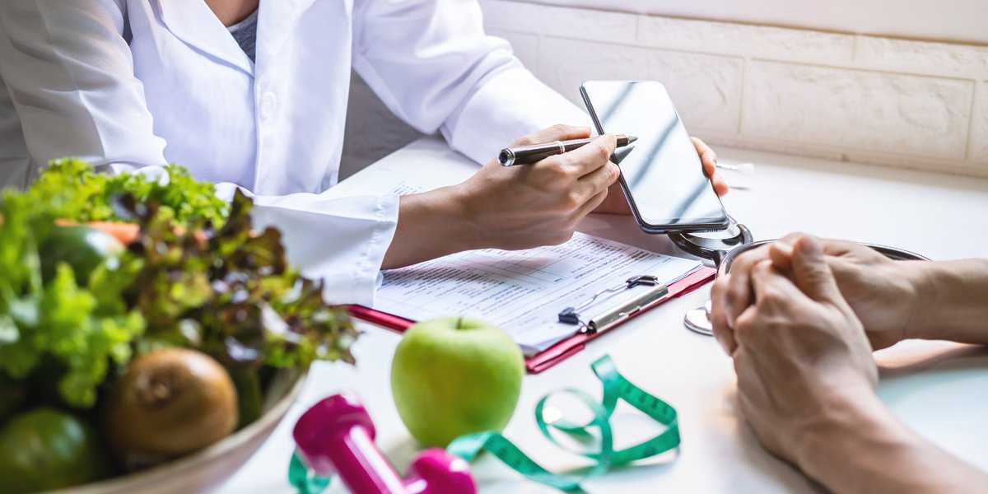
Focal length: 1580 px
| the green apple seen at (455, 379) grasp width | 3 inches. |
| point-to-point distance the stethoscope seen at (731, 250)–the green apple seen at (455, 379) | 12 inches. |
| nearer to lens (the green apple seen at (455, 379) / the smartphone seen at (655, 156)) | The green apple. |
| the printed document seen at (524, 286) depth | 44 inches. |
